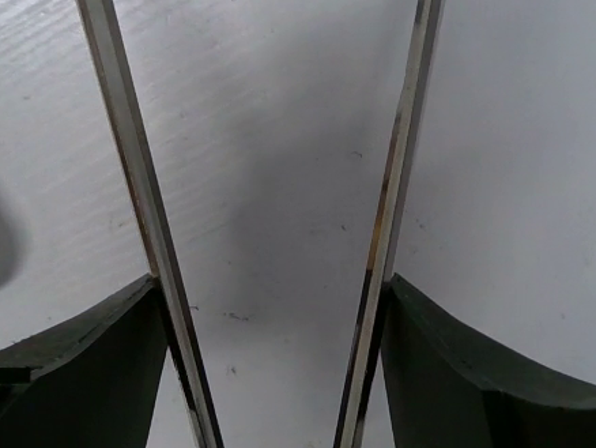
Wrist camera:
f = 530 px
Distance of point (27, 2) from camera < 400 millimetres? yes
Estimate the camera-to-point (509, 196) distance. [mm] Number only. 199
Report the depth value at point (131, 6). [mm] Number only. 161
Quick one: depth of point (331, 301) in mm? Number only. 209
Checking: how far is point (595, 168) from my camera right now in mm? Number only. 198
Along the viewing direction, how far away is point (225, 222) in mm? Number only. 192
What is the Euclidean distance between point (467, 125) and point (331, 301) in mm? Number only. 83
